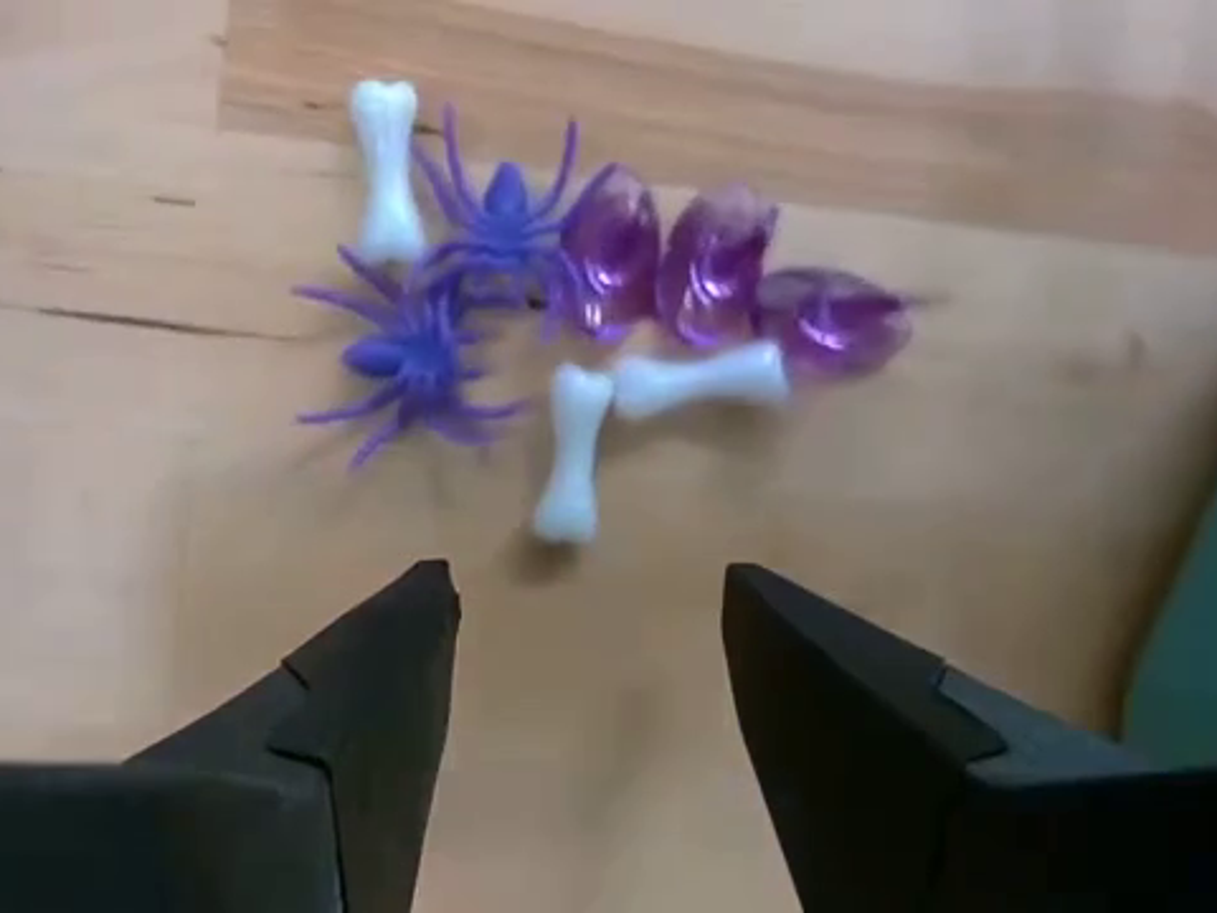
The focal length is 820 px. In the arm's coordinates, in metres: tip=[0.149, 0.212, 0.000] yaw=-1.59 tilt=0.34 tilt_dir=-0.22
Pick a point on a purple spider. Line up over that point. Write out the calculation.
Purple spider: at (404, 356)
Going straight down, the gripper lands at: (585, 588)
Offset right in the picture ≈ -0.027 m
Offset up in the picture ≈ 0.034 m
Picture right, in the arm's axes = (cos(yaw), sin(yaw)) = (cos(-1.59), sin(-1.59)) = (-0.019, -1.000)
Picture up, in the arm's axes = (-sin(yaw), cos(yaw)) = (1.000, -0.019)
Move = offset right × picture right + offset up × picture up = -0.027 × (-0.019, -1.000) + 0.034 × (1.000, -0.019) = (0.035, 0.026) m
Goal = tip + move = (0.149, 0.212) + (0.035, 0.026) = (0.184, 0.238) m
Length of the move = √(0.035² + 0.026²) = 0.044 m
Lined up to begin with (within 0.02 m)? 0.044 ≥ 0.02, so no
